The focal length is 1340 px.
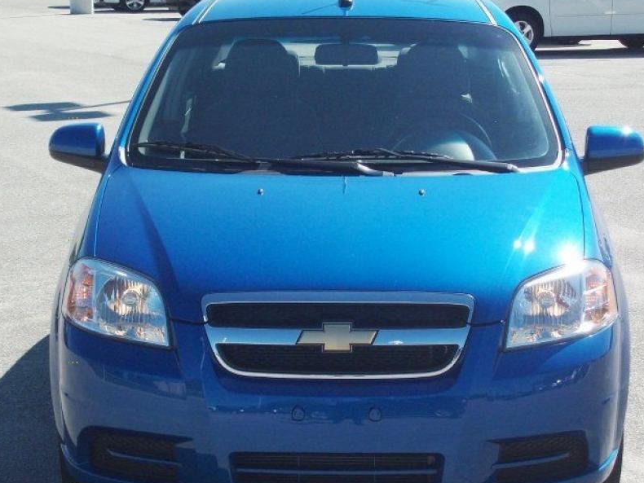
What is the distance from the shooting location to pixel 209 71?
532 cm

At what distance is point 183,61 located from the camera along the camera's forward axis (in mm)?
5363

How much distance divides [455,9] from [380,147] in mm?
1071

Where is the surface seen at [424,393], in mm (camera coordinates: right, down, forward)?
(277, 413, 3621)

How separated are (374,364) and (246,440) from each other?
406 millimetres

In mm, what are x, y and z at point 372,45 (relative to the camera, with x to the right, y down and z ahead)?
(198, -777, 5317)

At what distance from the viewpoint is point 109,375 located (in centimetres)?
377

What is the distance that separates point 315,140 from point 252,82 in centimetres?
49

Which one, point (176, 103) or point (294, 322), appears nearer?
point (294, 322)

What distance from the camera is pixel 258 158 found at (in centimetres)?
477

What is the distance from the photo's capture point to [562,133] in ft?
16.0

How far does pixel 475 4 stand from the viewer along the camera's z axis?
5.80 metres

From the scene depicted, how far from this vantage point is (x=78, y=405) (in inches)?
151

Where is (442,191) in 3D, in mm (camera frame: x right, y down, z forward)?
(390, -161, 4351)

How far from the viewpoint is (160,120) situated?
16.6 ft

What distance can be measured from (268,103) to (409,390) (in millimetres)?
1783

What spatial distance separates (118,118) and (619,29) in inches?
407

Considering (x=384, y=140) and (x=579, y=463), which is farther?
(x=384, y=140)

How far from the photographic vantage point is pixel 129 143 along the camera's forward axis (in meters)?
4.90

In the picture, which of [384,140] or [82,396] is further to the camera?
[384,140]

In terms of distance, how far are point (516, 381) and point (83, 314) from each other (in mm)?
1283
